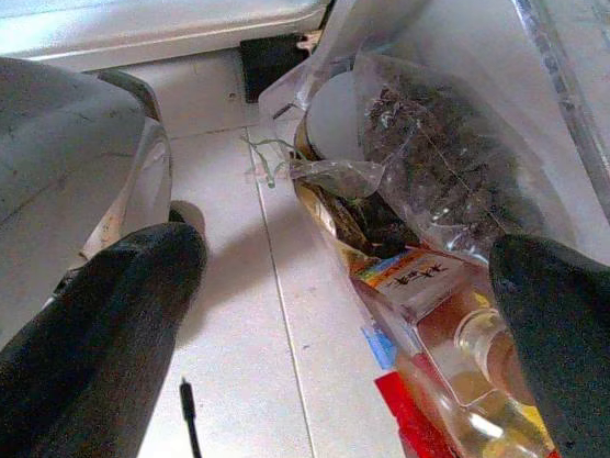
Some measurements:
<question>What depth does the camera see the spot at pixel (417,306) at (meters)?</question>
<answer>Looks like 0.27 m.</answer>
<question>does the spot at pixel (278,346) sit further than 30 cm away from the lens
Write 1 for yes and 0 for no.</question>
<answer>1</answer>
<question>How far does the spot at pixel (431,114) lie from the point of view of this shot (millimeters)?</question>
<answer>About 293 mm from the camera.</answer>
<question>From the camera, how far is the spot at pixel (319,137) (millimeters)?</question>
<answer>I'd say 334 mm.</answer>
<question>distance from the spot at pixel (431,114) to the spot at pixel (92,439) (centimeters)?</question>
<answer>Around 28 cm.</answer>
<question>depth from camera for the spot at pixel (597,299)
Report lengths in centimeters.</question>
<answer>Roughly 7 cm from the viewpoint.</answer>
